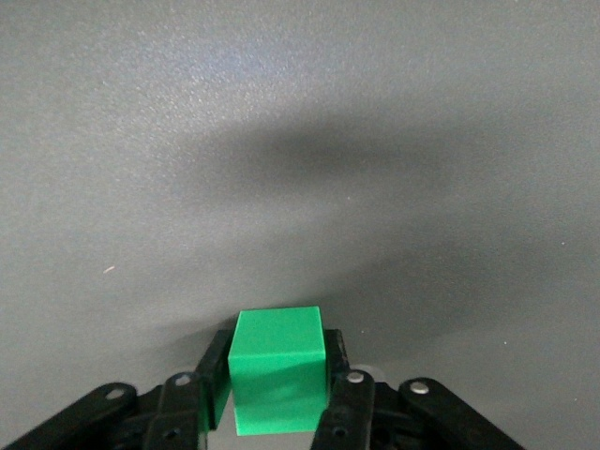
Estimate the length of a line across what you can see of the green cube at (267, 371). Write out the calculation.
Actual size ≈ 3.5 cm
Edges: (229, 374), (326, 367)
Size in the image = √((326 - 229)² + (374 - 367)²) = 97 px
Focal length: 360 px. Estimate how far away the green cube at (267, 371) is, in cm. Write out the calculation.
Distance = focal length × actual size / size in the image = 360 × 3.5 / 97 = 13.0 cm
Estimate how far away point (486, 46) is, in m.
0.134
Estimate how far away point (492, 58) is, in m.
0.135
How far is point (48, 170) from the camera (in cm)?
14.0
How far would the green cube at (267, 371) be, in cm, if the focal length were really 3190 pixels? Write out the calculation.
Distance = focal length × actual size / size in the image = 3190 × 3.5 / 97 = 115.1 cm
